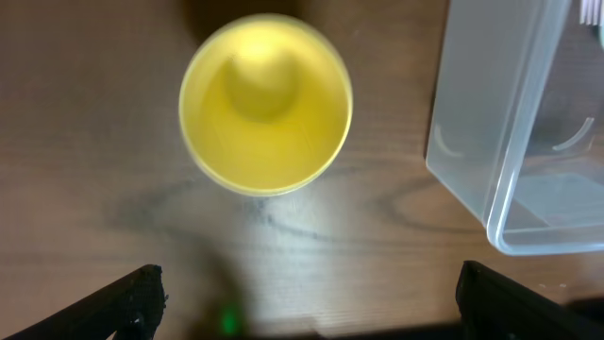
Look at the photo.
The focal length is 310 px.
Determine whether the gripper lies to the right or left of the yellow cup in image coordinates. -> right
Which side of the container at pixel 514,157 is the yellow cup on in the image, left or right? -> left
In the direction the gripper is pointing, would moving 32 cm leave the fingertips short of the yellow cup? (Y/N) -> N
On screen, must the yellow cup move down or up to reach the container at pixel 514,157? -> down
